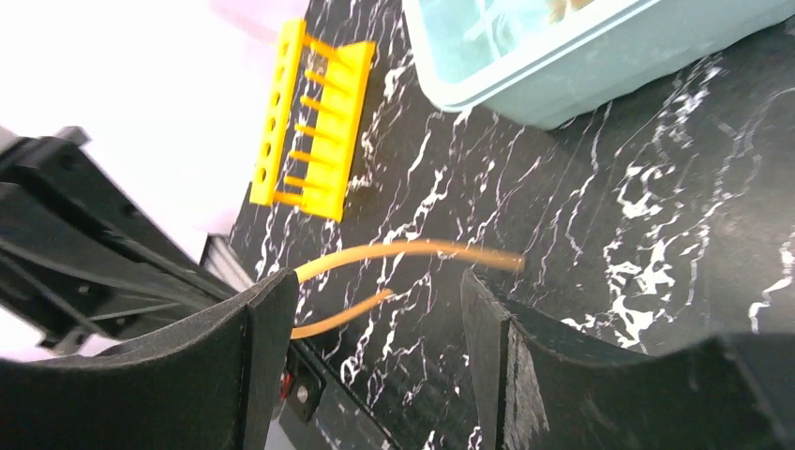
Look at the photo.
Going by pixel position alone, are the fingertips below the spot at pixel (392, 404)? no
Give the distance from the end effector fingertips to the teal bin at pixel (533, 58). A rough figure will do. roughly 0.15 metres
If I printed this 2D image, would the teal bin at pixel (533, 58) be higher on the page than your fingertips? yes
